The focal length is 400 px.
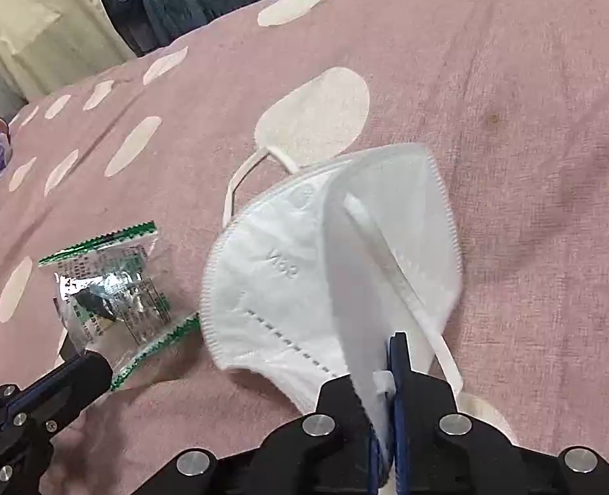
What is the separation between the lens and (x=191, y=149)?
25.9 centimetres

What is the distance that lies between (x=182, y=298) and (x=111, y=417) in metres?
0.07

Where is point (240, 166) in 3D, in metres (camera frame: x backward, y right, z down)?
(-0.222, -0.036, -0.045)

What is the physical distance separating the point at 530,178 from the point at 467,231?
37 millimetres

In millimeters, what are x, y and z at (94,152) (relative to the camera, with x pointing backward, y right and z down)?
(-387, -231, -99)

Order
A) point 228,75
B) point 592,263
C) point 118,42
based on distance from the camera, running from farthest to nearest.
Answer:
point 118,42, point 228,75, point 592,263

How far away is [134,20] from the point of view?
5.422 feet

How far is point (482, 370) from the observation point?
14.1 cm

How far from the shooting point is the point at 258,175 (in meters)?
0.21

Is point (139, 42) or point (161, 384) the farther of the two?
point (139, 42)

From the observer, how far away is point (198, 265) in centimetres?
19.4

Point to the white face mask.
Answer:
[318, 256]

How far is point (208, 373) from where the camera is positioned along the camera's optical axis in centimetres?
16.8

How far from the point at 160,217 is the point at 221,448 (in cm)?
13.8

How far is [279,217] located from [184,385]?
0.275ft

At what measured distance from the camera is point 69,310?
159 millimetres

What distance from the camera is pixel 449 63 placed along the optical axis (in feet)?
0.62

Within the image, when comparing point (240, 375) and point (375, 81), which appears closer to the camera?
point (240, 375)
